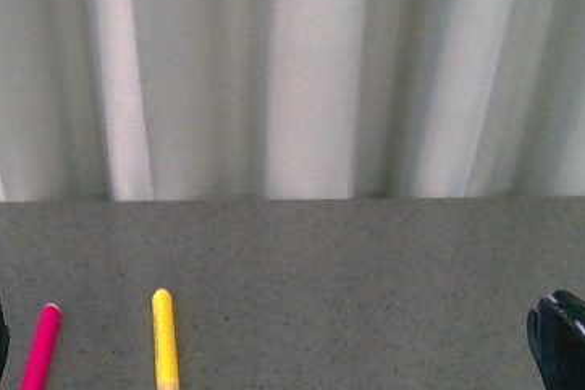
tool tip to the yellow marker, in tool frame Seen from the gripper's frame, the fingertips reach the yellow marker by moving 3.6 cm to the left, 28.2 cm down and 24.0 cm forward.
